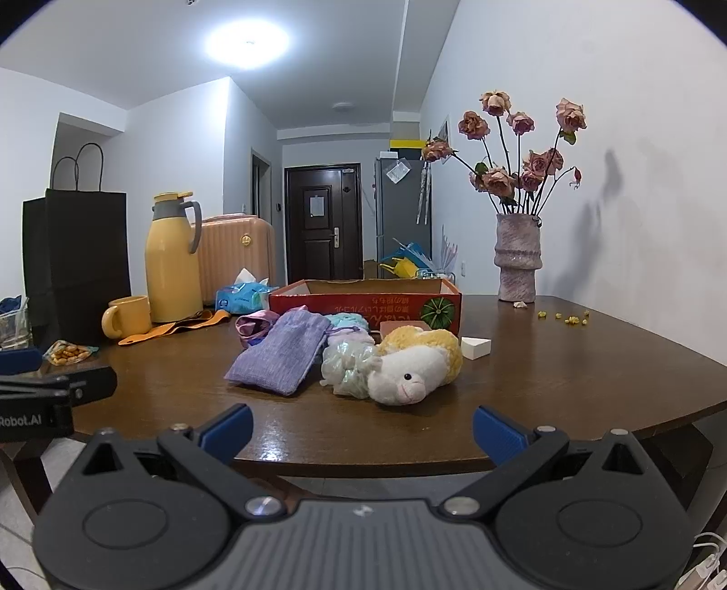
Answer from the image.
A string stretched from the point at (x=629, y=164) to the point at (x=415, y=204) would measure 283.6 cm.
In terms of distance to the camera, between the point at (x=404, y=163) and the point at (x=632, y=263) the larger belongs to the point at (x=404, y=163).
The photo places the point at (x=570, y=447) at a depth of 7.7 cm.
The camera sees the point at (x=629, y=164) at a depth of 52.6 cm.
The depth of the point at (x=525, y=144) is 106.5 cm.
The point at (x=174, y=169) has a depth from the camera of 268.4 cm.
The 3D distance between the point at (x=174, y=169) and the point at (x=404, y=163) comes to 232.7 cm.
